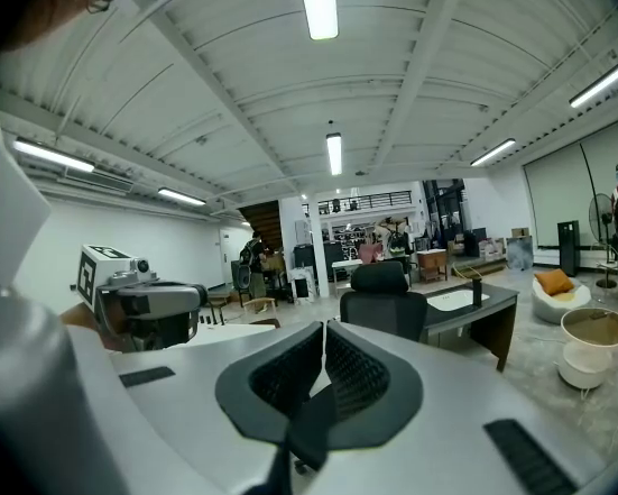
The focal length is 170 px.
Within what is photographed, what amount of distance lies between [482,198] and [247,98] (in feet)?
21.621

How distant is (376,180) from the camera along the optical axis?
12.819ft

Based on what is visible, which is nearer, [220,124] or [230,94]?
[230,94]

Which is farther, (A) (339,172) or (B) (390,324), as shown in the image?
(A) (339,172)

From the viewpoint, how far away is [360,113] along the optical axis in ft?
6.108

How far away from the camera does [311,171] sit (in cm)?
363.9

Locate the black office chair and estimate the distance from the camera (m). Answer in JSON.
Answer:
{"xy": [384, 296], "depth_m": 0.915}

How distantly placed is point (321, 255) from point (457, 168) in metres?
4.537

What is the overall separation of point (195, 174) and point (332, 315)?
3.806 metres

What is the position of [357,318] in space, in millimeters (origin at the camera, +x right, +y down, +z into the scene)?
(289, 438, 977)

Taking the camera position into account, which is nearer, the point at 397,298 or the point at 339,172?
the point at 397,298

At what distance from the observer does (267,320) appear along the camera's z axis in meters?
2.036

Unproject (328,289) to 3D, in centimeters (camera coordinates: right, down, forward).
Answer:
(46.8, 104.7, 419.5)

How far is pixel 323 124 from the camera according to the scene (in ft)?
6.849

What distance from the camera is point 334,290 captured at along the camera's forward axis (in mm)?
4292

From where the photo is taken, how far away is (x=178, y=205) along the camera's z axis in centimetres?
406.2

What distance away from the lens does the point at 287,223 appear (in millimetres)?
4852

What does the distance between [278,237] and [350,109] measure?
14.712 feet
